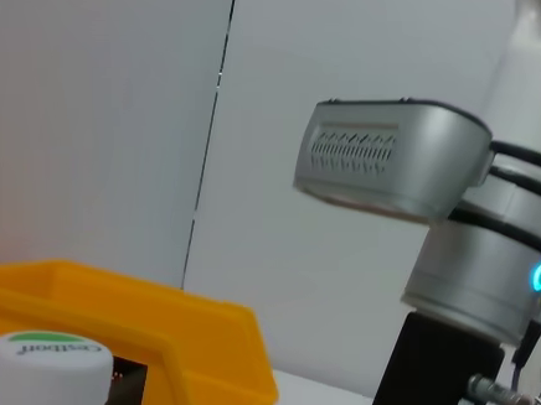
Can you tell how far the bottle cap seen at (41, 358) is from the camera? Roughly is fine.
7 inches
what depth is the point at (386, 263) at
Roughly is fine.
35 inches
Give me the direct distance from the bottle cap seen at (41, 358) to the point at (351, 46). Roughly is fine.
30 inches
